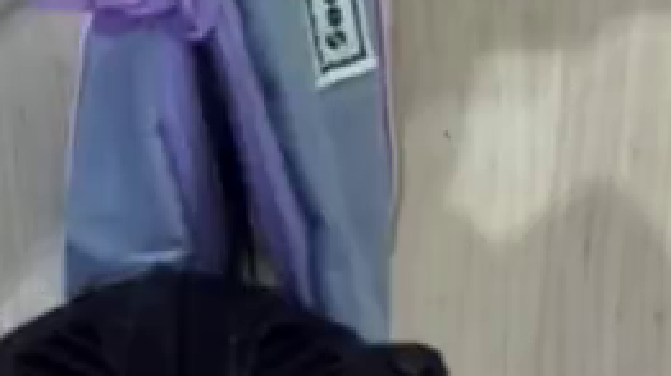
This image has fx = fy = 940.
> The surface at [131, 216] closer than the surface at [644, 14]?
Yes
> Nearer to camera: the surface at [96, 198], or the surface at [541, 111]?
surface at [96, 198]
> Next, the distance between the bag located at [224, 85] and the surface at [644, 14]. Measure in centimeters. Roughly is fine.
15
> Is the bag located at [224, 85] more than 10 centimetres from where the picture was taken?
Yes
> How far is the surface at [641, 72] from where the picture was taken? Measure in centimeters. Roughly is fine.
28
